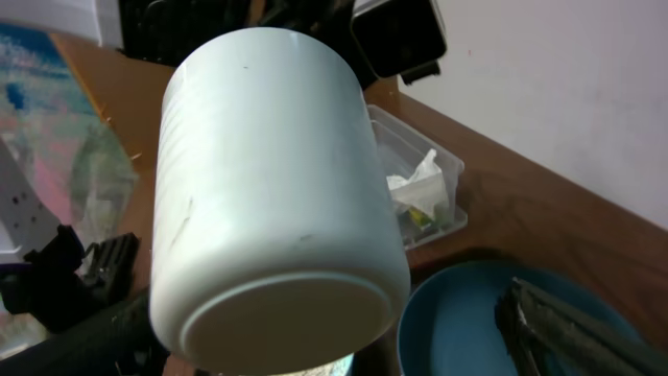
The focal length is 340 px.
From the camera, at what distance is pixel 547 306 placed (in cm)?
8.1

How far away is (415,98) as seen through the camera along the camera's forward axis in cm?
95.6

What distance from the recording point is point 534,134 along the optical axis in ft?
1.898

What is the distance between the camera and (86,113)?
857 millimetres

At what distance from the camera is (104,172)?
0.933 m

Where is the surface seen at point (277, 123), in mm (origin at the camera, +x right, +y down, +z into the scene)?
(-13, -15, 84)

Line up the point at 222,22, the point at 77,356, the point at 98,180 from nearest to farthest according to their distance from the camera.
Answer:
1. the point at 77,356
2. the point at 222,22
3. the point at 98,180

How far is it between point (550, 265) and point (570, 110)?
0.240 metres

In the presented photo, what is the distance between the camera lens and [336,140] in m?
0.088

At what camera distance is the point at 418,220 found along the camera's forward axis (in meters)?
0.498

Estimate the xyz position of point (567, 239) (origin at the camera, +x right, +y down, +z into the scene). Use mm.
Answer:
(316, 71, 448)

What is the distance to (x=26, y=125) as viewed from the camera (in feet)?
2.710

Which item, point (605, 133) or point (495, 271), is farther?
point (605, 133)

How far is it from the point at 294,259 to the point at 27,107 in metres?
1.060

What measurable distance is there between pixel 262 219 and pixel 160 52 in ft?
0.718

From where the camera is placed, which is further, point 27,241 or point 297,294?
point 27,241

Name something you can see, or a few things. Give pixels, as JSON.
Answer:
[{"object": "crumpled tissue", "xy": [414, 180]}]

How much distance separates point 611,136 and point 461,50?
13.49 inches
